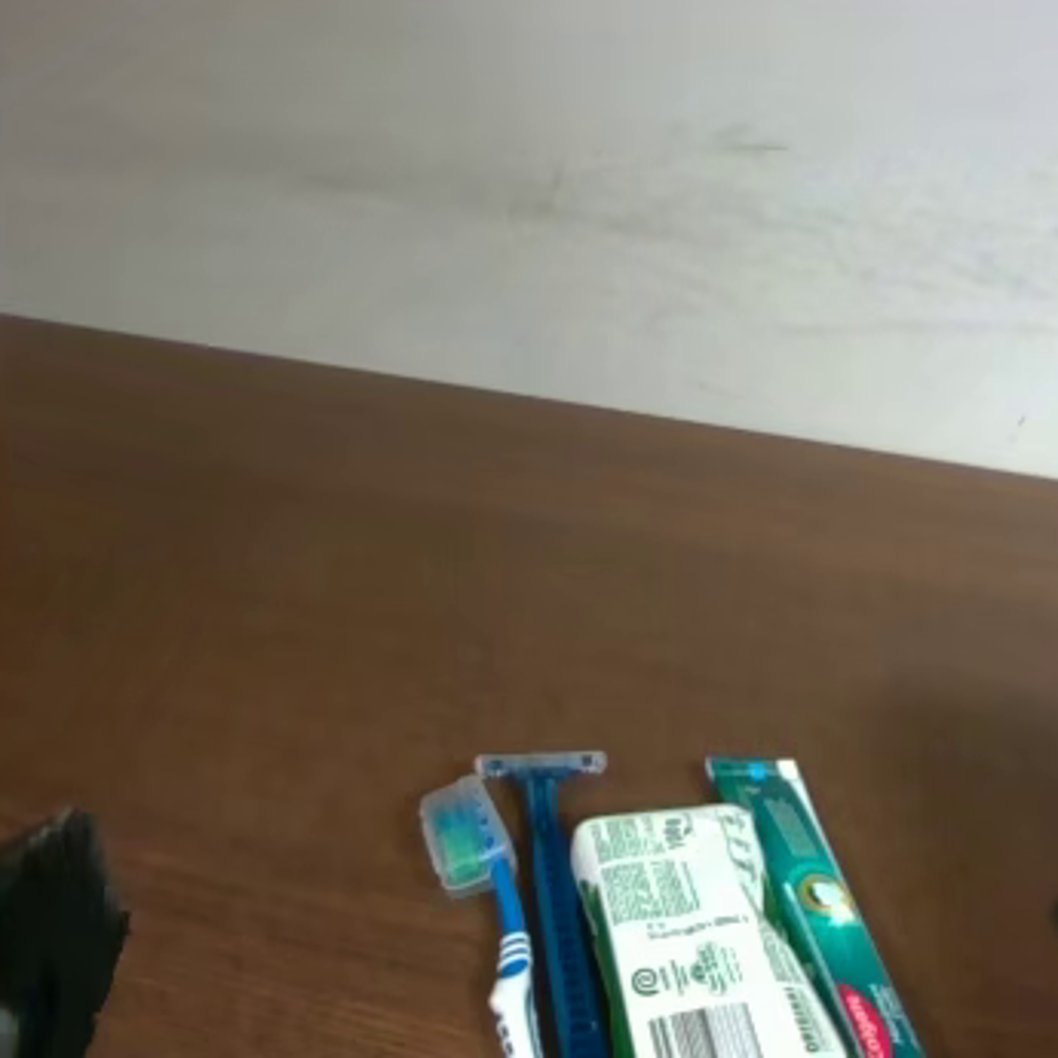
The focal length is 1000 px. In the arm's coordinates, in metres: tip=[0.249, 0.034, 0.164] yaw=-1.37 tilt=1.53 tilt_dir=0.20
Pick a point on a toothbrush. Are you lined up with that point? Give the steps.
Toothbrush: pixel (467, 841)
Spot straight below the gripper: below the image
Gap right in the image ≈ -0.025 m
Gap up in the image ≈ 0.156 m
Image right, in the arm's axes = (cos(yaw), sin(yaw)) = (cos(-1.37), sin(-1.37)) = (0.199, -0.980)
Image up, in the arm's axes = (-sin(yaw), cos(yaw)) = (0.980, 0.199)
Move = gap right × image right + gap up × image up = -0.025 × (0.199, -0.980) + 0.156 × (0.980, 0.199) = (0.148, 0.056) m
New position = tip + move = (0.249, 0.034) + (0.148, 0.056) = (0.397, 0.090) m
Length of the move = √(0.148² + 0.056²) = 0.158 m
Lined up (within 0.02 m)? 0.158 ≥ 0.02, so no
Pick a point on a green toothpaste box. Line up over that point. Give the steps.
Green toothpaste box: pixel (808, 903)
Spot straight below the gripper: below the image
Gap right in the image ≈ 0.078 m
Gap up in the image ≈ 0.136 m
Image right, in the arm's axes = (cos(yaw), sin(yaw)) = (cos(-1.37), sin(-1.37)) = (0.199, -0.980)
Image up, in the arm's axes = (-sin(yaw), cos(yaw)) = (0.980, 0.199)
Move = gap right × image right + gap up × image up = 0.078 × (0.199, -0.980) + 0.136 × (0.980, 0.199) = (0.149, -0.049) m
New position = tip + move = (0.249, 0.034) + (0.149, -0.049) = (0.398, -0.015) m
Length of the move = √(0.149² + (-0.049)²) = 0.157 m
Lined up before moving (within 0.02 m)? 0.157 ≥ 0.02, so no
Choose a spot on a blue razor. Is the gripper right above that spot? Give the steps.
Blue razor: pixel (535, 771)
Spot straight below the gripper: below the image
Gap right in the image ≈ -0.006 m
Gap up in the image ≈ 0.194 m
Image right, in the arm's axes = (cos(yaw), sin(yaw)) = (cos(-1.37), sin(-1.37)) = (0.199, -0.980)
Image up, in the arm's axes = (-sin(yaw), cos(yaw)) = (0.980, 0.199)
Move = gap right × image right + gap up × image up = -0.006 × (0.199, -0.980) + 0.194 × (0.980, 0.199) = (0.189, 0.044) m
New position = tip + move = (0.249, 0.034) + (0.189, 0.044) = (0.438, 0.078) m
Length of the move = √(0.189² + 0.044²) = 0.194 m
Lined up (within 0.02 m)? 0.194 ≥ 0.02, so no
